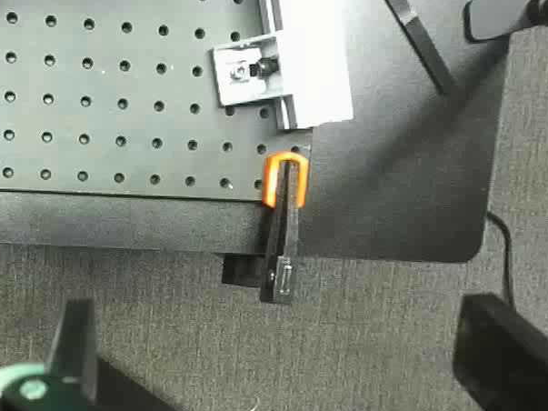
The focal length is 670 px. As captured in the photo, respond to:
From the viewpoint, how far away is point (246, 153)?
0.498 meters

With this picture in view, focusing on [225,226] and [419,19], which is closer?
[225,226]

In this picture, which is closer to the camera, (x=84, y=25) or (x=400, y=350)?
(x=84, y=25)

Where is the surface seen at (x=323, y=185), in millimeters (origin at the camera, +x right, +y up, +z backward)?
(36, 15, -523)

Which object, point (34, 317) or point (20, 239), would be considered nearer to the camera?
point (20, 239)

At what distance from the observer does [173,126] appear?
478mm

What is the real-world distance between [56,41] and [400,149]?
0.270m

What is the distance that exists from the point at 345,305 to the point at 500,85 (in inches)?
34.47

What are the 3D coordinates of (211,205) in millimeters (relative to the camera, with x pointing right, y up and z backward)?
(-47, 0, -496)

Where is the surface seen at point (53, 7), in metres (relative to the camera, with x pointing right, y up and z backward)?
(-0.150, 0.135, -0.447)

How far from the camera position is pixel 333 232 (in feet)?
1.735

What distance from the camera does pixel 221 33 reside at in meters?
0.485

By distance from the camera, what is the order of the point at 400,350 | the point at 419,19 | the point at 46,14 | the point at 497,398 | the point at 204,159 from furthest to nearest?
the point at 400,350 > the point at 419,19 > the point at 204,159 > the point at 46,14 > the point at 497,398

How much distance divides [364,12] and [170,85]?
157 millimetres

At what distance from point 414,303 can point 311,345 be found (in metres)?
0.240

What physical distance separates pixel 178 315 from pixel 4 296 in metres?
0.330

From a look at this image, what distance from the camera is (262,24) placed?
49.3cm

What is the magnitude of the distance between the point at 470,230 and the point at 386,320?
34.94 inches

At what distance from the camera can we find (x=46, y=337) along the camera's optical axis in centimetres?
118.1

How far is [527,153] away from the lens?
4.941ft

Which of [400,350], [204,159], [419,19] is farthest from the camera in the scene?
[400,350]

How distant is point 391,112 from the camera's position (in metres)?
0.537

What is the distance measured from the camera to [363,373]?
1.414 m
